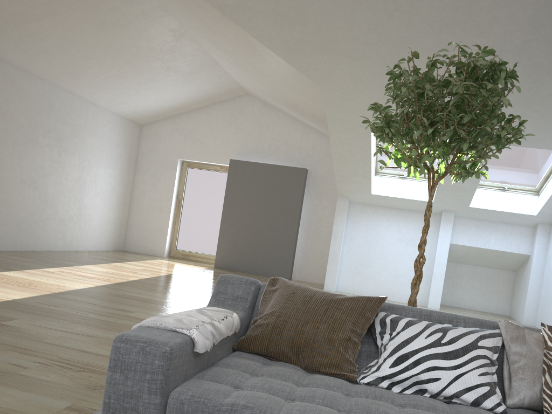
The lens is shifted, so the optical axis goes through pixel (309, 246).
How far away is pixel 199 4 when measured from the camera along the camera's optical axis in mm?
5303

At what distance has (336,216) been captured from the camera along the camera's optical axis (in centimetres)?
863

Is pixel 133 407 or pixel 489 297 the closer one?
pixel 133 407

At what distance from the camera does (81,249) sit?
9147mm

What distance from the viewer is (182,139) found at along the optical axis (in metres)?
10.3

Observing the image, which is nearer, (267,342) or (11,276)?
(267,342)

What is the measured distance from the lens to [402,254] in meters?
8.56

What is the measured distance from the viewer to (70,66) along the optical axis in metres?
7.41

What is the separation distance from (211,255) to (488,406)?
9.11 metres

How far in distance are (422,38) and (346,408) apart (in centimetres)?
441

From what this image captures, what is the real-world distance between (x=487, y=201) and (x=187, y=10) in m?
5.36

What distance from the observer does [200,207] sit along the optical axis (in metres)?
10.4

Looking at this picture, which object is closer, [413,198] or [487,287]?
[413,198]

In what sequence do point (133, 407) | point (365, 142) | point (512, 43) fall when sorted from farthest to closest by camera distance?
point (365, 142) → point (512, 43) → point (133, 407)

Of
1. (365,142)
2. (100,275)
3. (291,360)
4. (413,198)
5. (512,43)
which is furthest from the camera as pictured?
(413,198)

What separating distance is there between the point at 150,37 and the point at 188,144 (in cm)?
330

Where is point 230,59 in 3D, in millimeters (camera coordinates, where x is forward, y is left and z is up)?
(7430, 1213, 2906)

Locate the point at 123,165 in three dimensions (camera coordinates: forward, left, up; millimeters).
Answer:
(10056, 3908, 1701)

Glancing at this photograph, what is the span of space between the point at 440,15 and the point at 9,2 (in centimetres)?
501

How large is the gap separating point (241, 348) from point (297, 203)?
7609mm

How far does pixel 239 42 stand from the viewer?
6.00m

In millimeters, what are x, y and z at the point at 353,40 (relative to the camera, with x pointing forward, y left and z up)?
(5133, -475, 2210)

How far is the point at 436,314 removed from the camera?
2.11 meters
